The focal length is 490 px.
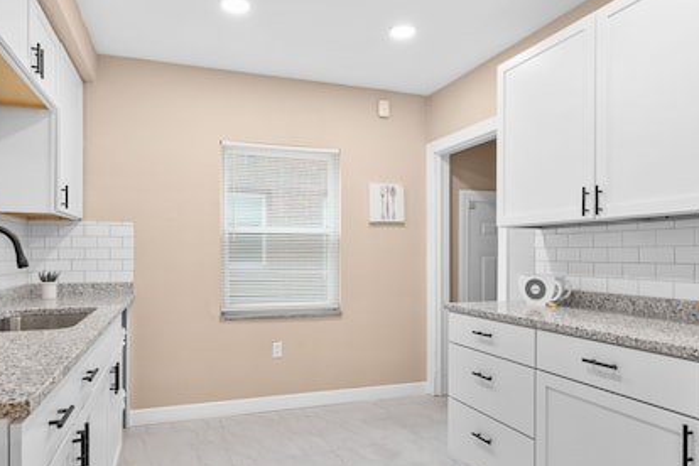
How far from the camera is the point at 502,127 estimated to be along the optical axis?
112 inches

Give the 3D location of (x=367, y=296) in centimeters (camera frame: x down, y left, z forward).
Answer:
(53, -14, 405)

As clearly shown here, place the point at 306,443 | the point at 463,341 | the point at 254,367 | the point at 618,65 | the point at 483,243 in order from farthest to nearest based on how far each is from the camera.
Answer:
the point at 483,243 → the point at 254,367 → the point at 306,443 → the point at 463,341 → the point at 618,65

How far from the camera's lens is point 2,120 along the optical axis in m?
2.47

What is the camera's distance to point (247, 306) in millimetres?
3696

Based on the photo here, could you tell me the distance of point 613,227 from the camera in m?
2.54

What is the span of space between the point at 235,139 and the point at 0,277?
179cm

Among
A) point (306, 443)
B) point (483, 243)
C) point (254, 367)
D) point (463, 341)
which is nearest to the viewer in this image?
point (463, 341)

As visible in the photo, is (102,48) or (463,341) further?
(102,48)

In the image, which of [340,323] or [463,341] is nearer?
[463,341]

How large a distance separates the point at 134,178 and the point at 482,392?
2660mm

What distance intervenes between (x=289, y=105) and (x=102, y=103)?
134 centimetres

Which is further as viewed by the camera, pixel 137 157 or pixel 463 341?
pixel 137 157

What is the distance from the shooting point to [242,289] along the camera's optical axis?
146 inches

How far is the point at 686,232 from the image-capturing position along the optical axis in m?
2.19

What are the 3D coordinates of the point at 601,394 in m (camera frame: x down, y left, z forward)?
(0.58, -0.90, 1.79)

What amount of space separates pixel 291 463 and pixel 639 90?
99.0 inches

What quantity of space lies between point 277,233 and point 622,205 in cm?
240

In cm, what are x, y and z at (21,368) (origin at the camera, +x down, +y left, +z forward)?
(33, 79, 112)

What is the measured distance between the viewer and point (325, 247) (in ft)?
13.0

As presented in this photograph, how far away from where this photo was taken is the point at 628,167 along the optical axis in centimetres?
212

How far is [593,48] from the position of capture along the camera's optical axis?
2.29 m

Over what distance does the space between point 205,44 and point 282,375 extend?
2.43 meters
